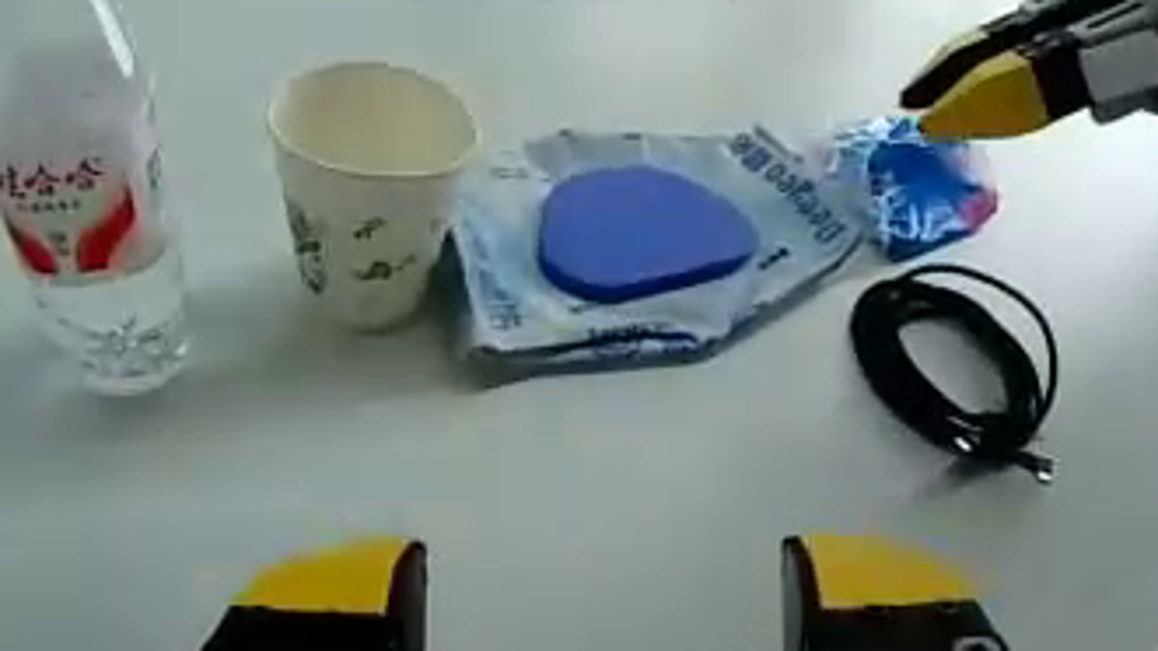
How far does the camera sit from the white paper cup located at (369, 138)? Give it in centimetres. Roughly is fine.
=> 26 cm, roughly.
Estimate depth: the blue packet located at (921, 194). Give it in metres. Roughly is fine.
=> 0.43 m or so.
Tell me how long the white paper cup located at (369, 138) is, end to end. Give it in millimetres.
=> Around 96 mm long.
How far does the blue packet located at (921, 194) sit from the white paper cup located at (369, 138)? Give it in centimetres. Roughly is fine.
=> About 33 cm apart.
